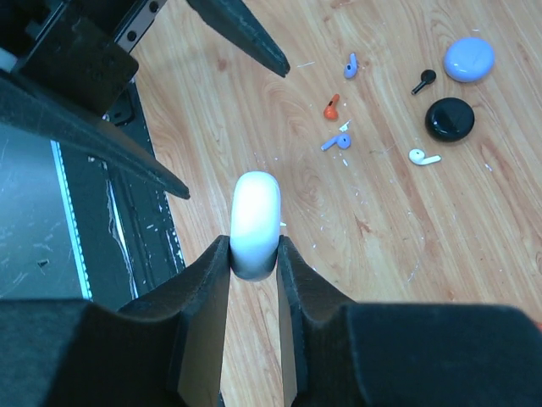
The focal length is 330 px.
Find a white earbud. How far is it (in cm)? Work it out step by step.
Position in the image: (417, 156)
Opposite edges: (409, 154), (435, 162)
Span in the image = sqrt((435 - 409)^2 + (162 - 154)^2) = 27 px
True span: about 3.0 cm
Depth = focal length * true span / span in the image = 330 * 3.0 / 27 = 36.7 cm
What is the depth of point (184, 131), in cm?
40.6
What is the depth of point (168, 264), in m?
0.380
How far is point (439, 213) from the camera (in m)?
0.351
